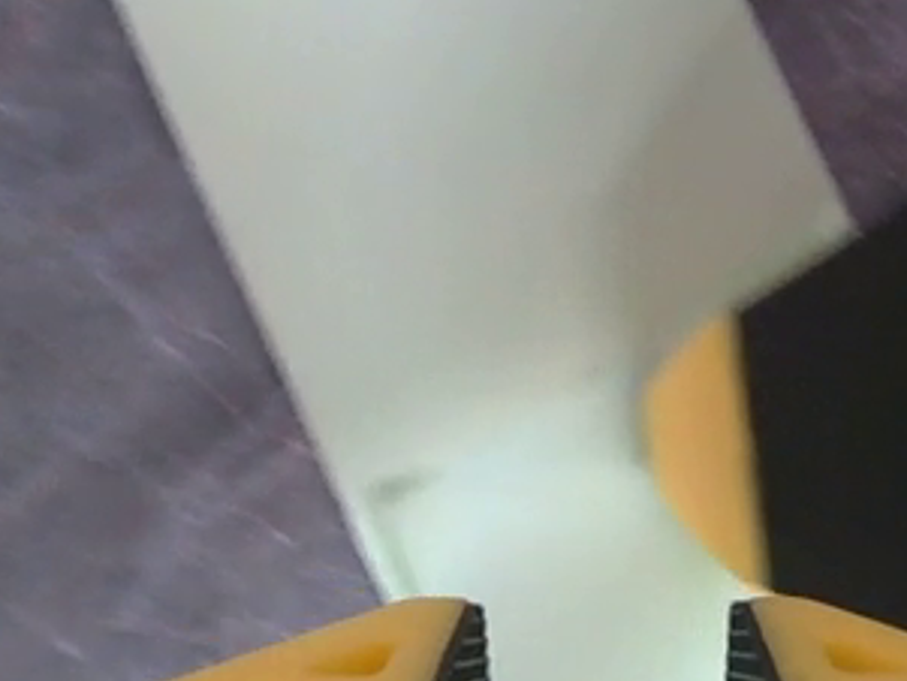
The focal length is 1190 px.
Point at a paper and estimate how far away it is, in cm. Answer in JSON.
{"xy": [489, 125], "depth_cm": 18.9}
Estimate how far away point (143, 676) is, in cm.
16.5
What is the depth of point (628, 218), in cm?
19.2
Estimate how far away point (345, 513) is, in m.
0.175
